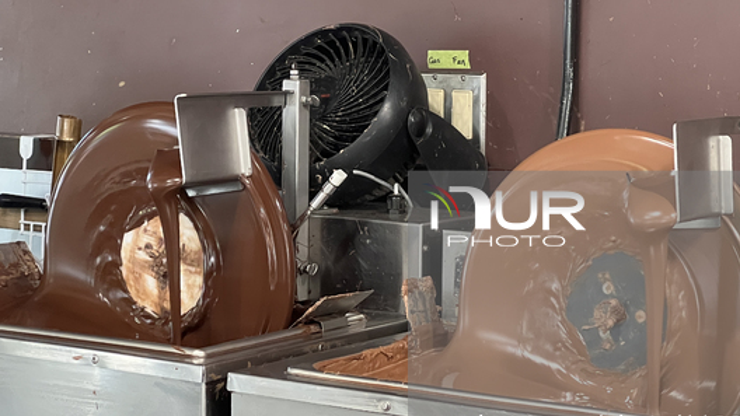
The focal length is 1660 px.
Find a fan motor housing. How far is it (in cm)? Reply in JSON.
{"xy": [346, 108], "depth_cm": 223.6}
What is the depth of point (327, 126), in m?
2.247
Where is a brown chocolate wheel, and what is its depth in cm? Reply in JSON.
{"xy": [550, 282], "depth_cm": 186.5}
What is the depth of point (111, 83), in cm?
276.5
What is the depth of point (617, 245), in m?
1.826
